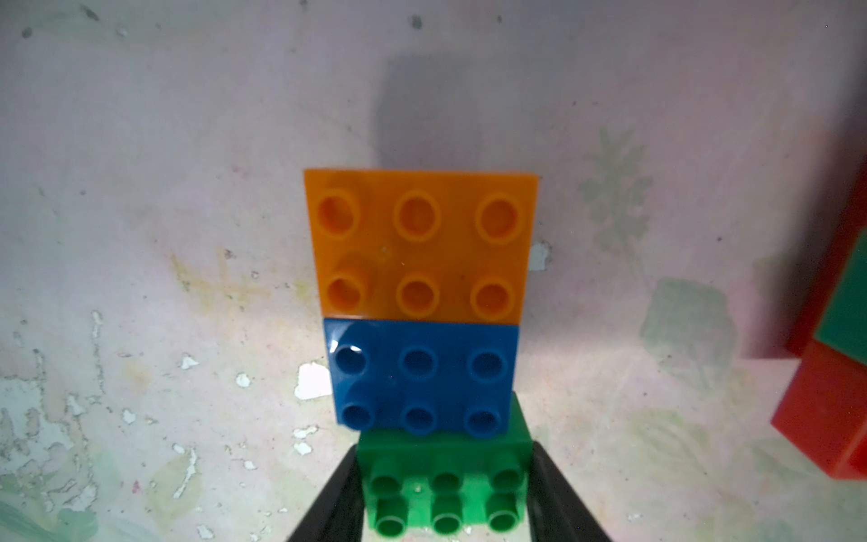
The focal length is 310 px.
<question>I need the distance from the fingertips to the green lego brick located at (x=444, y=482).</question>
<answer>1.4 centimetres.</answer>
